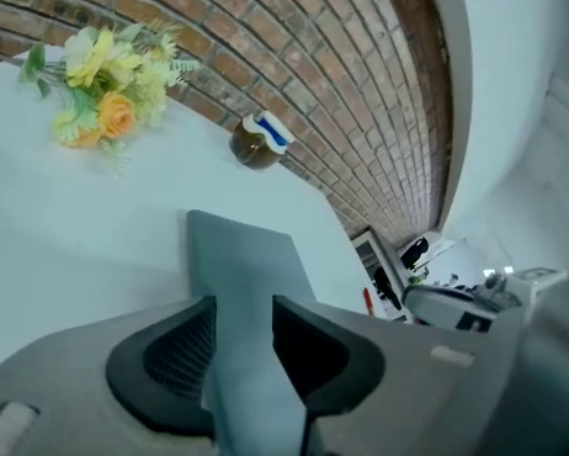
> How much is the distance from the notebook at (243, 258) to the point at (267, 205)? (in cm) Number only.
14
> Would you say the notebook at (243, 258) sits under 40 cm away from the camera? Reply YES or NO.
YES.
> Please estimate how far the point at (372, 107) lies from the point at (360, 181). (in cm) Number only.
38
> Is the point at (74, 185) set back farther from the camera than the point at (372, 107)? Reply YES or NO.
NO.
